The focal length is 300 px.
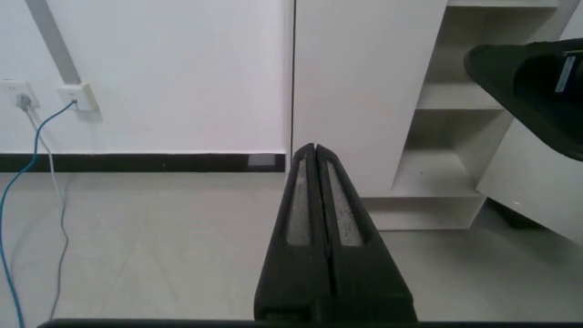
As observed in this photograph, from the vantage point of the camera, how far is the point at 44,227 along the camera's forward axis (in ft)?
2.253

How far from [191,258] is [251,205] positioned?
0.187 metres

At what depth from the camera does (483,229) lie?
721 mm

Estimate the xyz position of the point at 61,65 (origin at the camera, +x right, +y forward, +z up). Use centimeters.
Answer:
(-49.8, 64.8, 22.7)

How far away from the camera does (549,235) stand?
0.715 meters

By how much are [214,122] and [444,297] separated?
2.112 ft

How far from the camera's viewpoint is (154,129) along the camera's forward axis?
0.759 m

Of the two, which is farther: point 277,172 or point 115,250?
point 277,172

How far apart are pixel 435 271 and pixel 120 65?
0.825 metres

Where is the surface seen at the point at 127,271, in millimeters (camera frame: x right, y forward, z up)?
(-334, 612, -211)

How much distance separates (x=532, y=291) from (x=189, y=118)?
0.847 metres

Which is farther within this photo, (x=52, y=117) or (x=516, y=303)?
(x=52, y=117)

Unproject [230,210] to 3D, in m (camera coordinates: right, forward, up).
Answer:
(-0.147, 0.734, -0.102)

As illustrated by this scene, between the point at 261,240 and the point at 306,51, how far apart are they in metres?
0.420

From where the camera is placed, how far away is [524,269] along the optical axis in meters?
0.646

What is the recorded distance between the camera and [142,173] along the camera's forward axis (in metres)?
0.816

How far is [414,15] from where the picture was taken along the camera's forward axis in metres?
0.418

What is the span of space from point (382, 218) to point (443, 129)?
285 millimetres

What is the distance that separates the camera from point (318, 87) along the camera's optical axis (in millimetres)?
473

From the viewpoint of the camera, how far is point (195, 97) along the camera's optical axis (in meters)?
0.716
